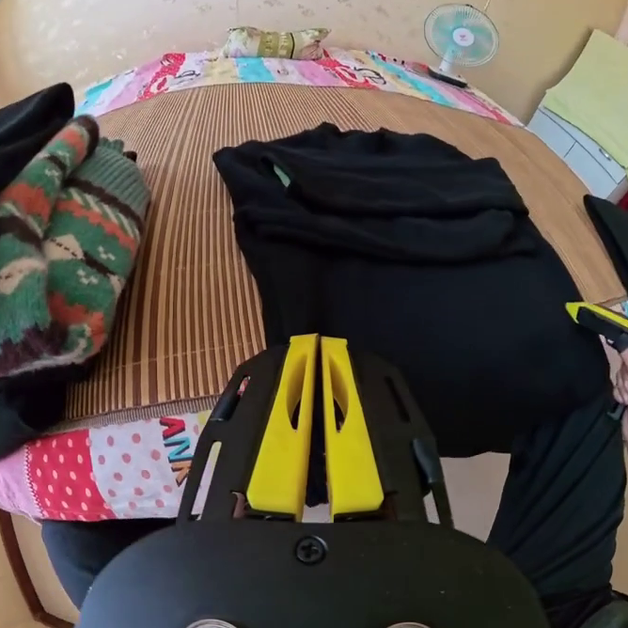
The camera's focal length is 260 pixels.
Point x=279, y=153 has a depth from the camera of 85.5 cm.
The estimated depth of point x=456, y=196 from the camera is 81.0 cm.
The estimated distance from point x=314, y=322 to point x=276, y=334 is 9.0 cm.
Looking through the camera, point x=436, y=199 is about 78.2 cm away.
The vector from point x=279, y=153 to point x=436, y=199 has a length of 55.9 cm.
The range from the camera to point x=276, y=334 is 59.1 cm.
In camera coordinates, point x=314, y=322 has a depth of 61.1 cm.
